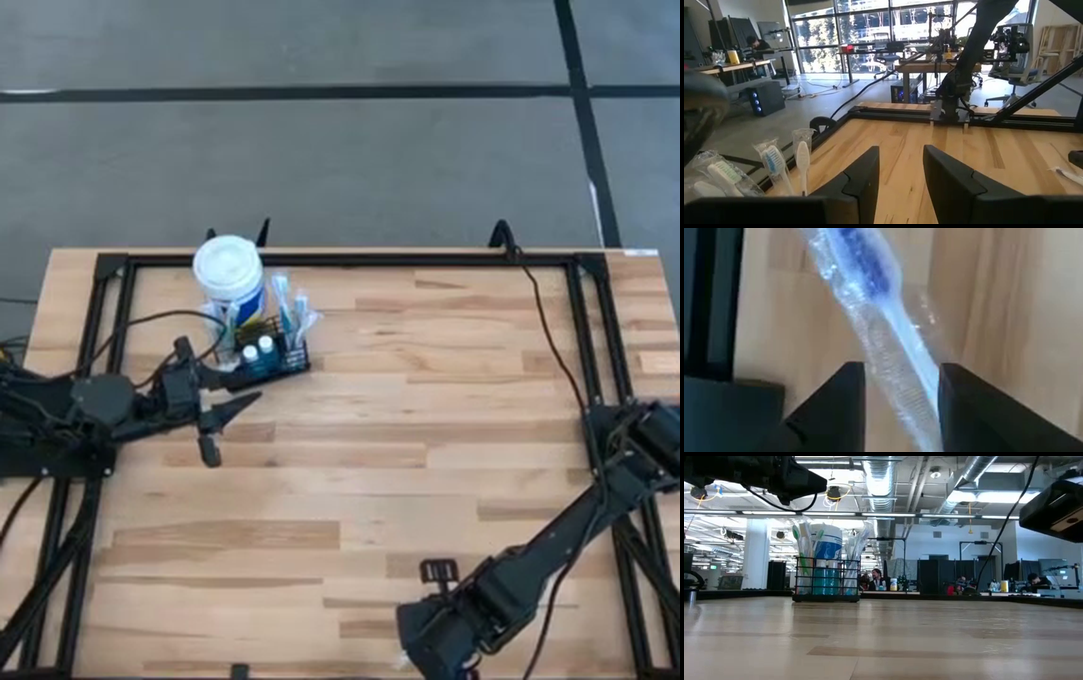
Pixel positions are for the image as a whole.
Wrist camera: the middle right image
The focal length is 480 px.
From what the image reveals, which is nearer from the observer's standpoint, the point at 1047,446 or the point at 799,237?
the point at 1047,446

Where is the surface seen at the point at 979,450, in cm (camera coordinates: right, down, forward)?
(1.5, 1.8, 8.0)

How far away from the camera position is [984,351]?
13.0cm

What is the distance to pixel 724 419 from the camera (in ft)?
0.45

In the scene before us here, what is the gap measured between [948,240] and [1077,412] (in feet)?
0.18

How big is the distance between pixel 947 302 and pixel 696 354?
0.251ft

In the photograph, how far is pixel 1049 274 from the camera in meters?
0.12

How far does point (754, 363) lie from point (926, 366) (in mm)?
50

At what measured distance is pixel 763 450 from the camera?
0.216 feet

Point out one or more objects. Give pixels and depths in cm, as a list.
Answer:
- wrapped toothbrush (853, 250): 12.6 cm

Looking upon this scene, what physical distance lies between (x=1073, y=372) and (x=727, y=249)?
10.0 cm

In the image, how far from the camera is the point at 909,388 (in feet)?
0.44

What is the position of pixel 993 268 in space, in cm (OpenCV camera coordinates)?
(2.8, -1.9, 12.6)

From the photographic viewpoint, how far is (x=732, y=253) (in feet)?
0.45

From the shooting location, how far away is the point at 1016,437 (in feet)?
0.24

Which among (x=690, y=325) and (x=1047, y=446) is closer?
(x=1047, y=446)

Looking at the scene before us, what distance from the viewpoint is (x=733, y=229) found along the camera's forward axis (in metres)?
0.14
